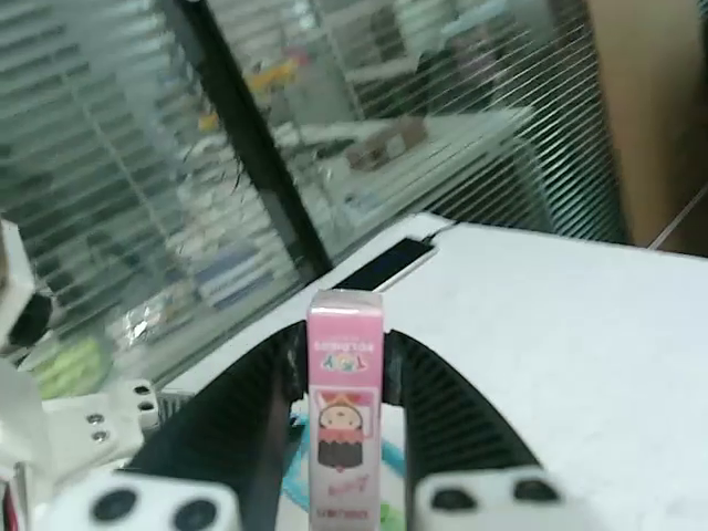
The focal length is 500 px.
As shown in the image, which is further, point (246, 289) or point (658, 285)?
point (246, 289)

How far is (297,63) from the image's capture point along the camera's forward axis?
28.74 inches

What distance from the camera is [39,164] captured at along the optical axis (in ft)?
1.999

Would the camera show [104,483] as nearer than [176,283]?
Yes

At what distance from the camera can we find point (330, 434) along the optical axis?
12.8 centimetres

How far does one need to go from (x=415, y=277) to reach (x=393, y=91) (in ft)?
1.111

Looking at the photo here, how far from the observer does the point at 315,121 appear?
761 millimetres

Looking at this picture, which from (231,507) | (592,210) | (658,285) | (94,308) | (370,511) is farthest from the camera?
(592,210)

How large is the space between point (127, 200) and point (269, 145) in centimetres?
20.6

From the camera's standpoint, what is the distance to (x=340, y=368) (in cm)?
12.5

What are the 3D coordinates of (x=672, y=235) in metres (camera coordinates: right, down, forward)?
(0.779, -0.059, 1.214)

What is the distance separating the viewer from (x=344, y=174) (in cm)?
80.1

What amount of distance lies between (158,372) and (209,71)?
429 mm

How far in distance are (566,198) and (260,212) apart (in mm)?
658

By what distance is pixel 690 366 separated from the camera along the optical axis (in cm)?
40.3

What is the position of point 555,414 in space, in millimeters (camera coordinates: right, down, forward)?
(167, 125, 406)

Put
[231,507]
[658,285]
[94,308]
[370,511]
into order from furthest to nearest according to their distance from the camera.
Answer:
1. [94,308]
2. [658,285]
3. [370,511]
4. [231,507]

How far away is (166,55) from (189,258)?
0.890 feet

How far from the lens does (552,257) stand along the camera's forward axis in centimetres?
58.3

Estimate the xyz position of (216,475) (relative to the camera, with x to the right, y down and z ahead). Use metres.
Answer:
(-0.021, 0.035, 0.081)

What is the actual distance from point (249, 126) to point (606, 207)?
0.816 metres

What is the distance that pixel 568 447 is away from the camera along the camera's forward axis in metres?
0.376

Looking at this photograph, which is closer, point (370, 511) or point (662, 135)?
point (370, 511)
